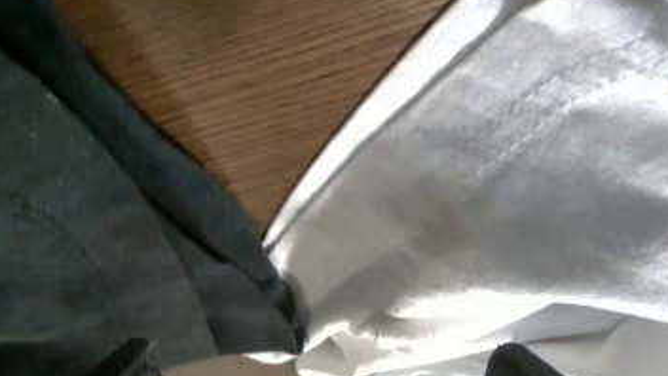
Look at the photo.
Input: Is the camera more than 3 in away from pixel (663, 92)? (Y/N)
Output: Y
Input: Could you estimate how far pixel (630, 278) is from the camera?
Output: 11.9 cm
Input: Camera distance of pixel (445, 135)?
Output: 12.2 cm
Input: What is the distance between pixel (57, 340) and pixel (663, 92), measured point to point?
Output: 16.4 cm
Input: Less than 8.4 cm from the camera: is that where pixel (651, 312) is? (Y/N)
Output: N
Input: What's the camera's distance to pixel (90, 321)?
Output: 17.1 cm
